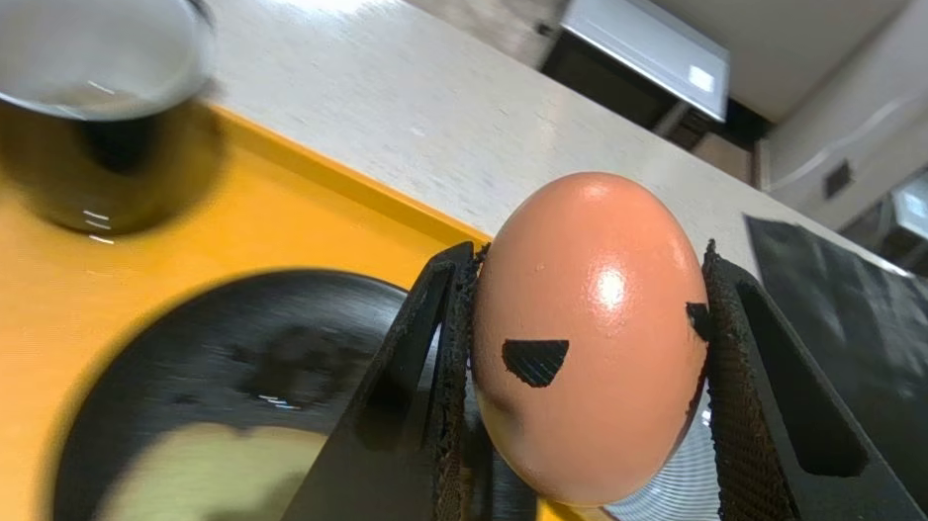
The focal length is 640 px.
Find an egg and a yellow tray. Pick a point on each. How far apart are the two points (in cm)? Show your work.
Egg: at (588, 307), depth ≈ 9.4 cm
Yellow tray: at (25, 298), depth ≈ 27.5 cm
Difference in the image plane ≈ 22.8 cm
Depth difference = 27.5 − 9.4 = 18.1 cm
Total distance = √(difference in the image plane² + depth difference²) = √(22.8² + 18.1²) = 29.1 cm
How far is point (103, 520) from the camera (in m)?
0.237
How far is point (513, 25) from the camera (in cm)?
187.1
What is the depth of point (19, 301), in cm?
27.4
